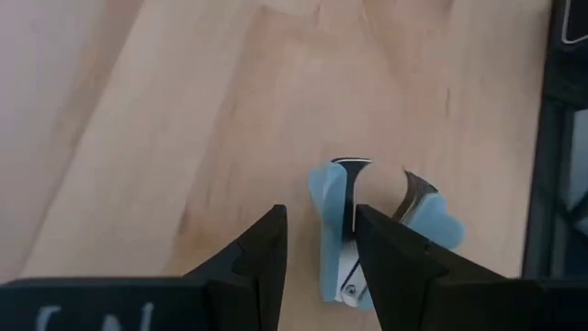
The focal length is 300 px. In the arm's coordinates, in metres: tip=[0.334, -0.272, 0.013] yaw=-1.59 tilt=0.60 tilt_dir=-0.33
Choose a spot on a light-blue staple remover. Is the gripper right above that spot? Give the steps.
Light-blue staple remover: pixel (329, 197)
Going straight down, the gripper lands at: (323, 220)
Offset right in the picture ~ 0.000 m
Offset up in the picture ~ 0.008 m
Picture right, in the arm's axes = (cos(yaw), sin(yaw)) = (cos(-1.59), sin(-1.59)) = (-0.019, -1.000)
Picture up, in the arm's axes = (-sin(yaw), cos(yaw)) = (1.000, -0.019)
Move = offset right * picture right + offset up * picture up = 0.000 * (-0.019, -1.000) + 0.008 * (1.000, -0.019) = (0.008, 0.000) m
New position = tip + move = (0.334, -0.272) + (0.008, 0.000) = (0.342, -0.272) m
Distance to move = sqrt(0.008**2 + 0.000**2) = 0.008 m
Lined up (within 0.02 m)? 0.008 < 0.02, so yes
